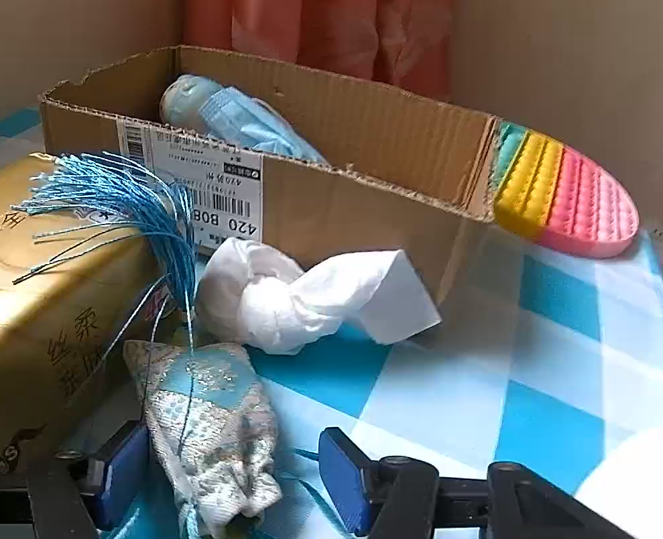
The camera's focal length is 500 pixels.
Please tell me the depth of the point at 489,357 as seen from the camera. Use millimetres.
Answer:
222 millimetres from the camera.
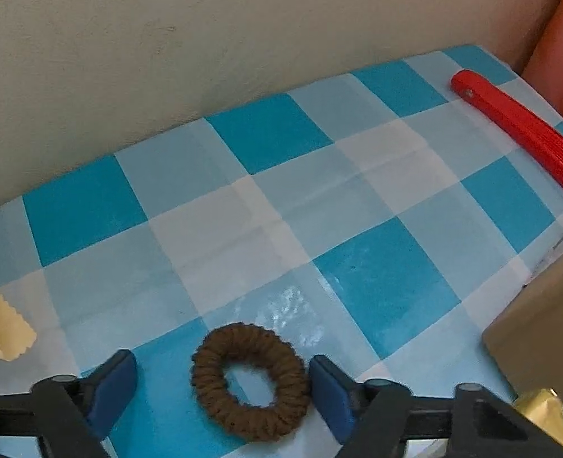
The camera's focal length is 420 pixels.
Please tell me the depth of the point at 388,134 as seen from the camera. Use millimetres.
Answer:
248 millimetres from the camera.
